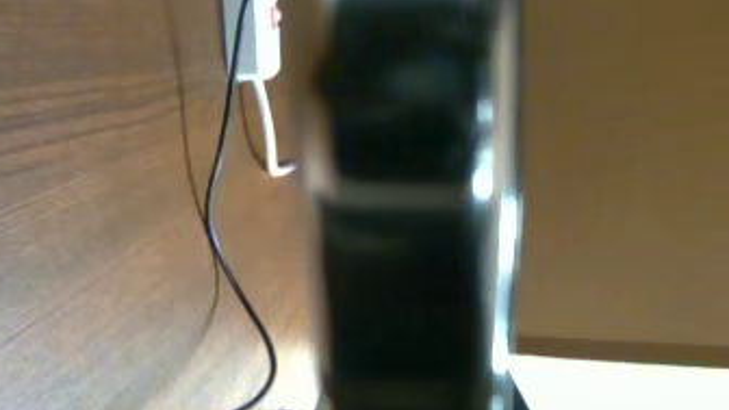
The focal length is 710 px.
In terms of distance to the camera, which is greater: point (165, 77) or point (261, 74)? point (261, 74)
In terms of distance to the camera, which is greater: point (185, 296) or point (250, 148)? point (250, 148)
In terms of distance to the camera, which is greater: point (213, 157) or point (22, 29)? point (213, 157)
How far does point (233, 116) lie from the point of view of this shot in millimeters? about 546 millimetres
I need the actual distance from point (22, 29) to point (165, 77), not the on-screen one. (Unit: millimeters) about 128 millimetres
